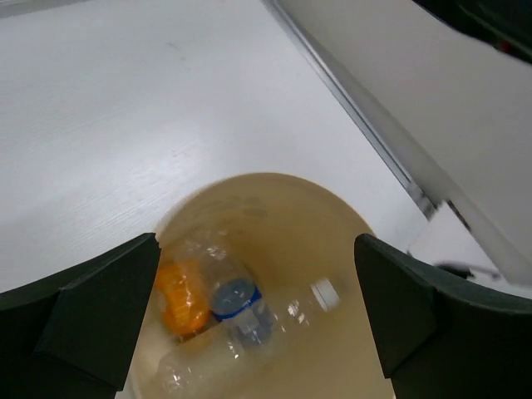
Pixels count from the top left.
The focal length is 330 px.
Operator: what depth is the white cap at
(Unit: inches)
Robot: approx. 15 inches
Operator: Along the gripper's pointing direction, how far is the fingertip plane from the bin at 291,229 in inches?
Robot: approx. 5 inches
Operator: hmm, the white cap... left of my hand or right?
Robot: right
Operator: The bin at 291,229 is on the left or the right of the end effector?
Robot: right
